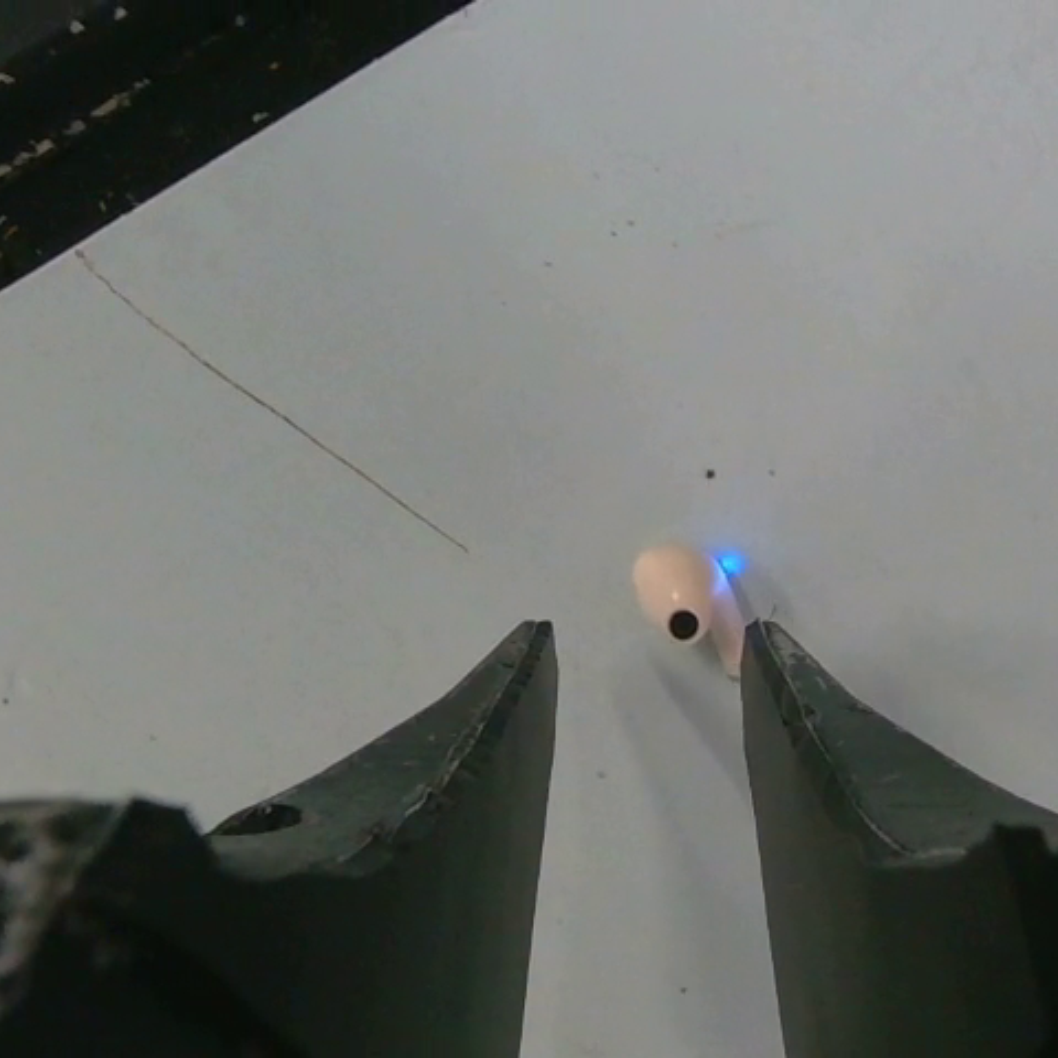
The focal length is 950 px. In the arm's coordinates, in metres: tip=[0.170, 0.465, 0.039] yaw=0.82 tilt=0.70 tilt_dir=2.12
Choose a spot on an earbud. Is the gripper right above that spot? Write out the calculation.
Earbud: pixel (686, 594)
Spot straight below the gripper: (620, 600)
Gap right in the image ≈ 0.013 m
Gap up in the image ≈ 0.001 m
Image right, in the arm's axes = (cos(yaw), sin(yaw)) = (cos(0.82), sin(0.82)) = (0.682, 0.731)
Image up, in the arm's axes = (-sin(yaw), cos(yaw)) = (-0.731, 0.682)
Move = gap right * image right + gap up * image up = 0.013 * (0.682, 0.731) + 0.001 * (-0.731, 0.682) = (0.008, 0.010) m
New position = tip + move = (0.170, 0.465) + (0.008, 0.010) = (0.178, 0.475) m
Distance to move = sqrt(0.008^2 + 0.010^2) = 0.013 m
Lined up (within 0.02 m)? 0.013 < 0.02, so yes
